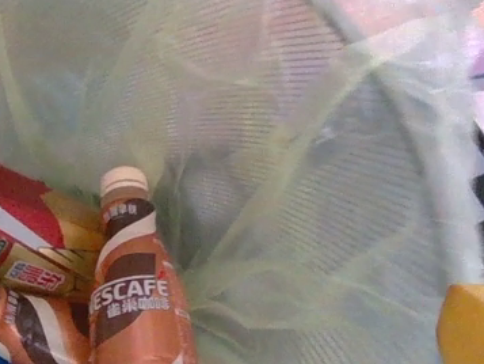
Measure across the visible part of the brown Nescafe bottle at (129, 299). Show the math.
Real span ≈ 5.3 cm
Opposite edges: (90, 305), (184, 293)
Span in pixels = √((184 − 90)² + (305 − 293)²) = 95 px
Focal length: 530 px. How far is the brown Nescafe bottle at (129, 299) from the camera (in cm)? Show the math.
Distance = focal length × real span ÷ span in pixels = 530 × 5.3 ÷ 95 = 29.6 cm
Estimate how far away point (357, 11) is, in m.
0.214
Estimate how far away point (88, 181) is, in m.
0.382
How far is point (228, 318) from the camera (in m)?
0.288
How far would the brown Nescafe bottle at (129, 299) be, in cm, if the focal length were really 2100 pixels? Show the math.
Distance = focal length × real span ÷ span in pixels = 2100 × 5.3 ÷ 95 = 117.2 cm
